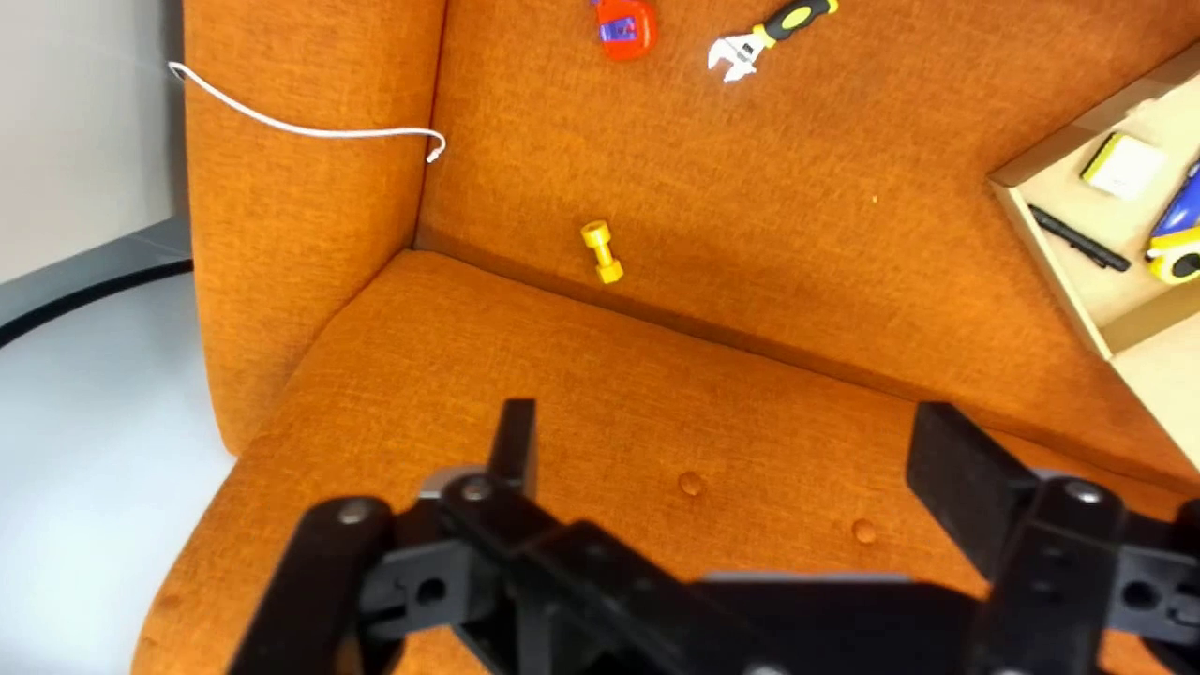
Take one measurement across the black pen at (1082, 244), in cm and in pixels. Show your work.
Actual size ≈ 12.2 cm
Edge pixels: (1032, 215), (1125, 270)
Apparent size = √((1125 − 1032)² + (270 − 215)²) = 108 px
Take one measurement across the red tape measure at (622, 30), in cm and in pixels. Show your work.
Actual size ≈ 5.8 cm
Edge pixels: (598, 30), (655, 30)
Apparent size = 655 − 598 = 57 px
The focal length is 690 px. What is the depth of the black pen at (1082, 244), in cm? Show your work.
Depth = focal length × actual size / apparent size = 690 × 12.2 / 108 = 77.9 cm
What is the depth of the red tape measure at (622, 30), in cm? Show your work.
Depth = focal length × actual size / apparent size = 690 × 5.8 / 57 = 70.2 cm
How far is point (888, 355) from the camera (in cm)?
85.6
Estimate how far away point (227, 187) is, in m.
0.693
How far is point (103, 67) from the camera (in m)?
0.620
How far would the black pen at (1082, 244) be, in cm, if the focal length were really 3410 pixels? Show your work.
Depth = focal length × actual size / apparent size = 3410 × 12.2 / 108 = 385.2 cm
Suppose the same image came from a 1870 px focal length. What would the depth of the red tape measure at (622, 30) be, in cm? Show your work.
Depth = focal length × actual size / apparent size = 1870 × 5.8 / 57 = 190.3 cm
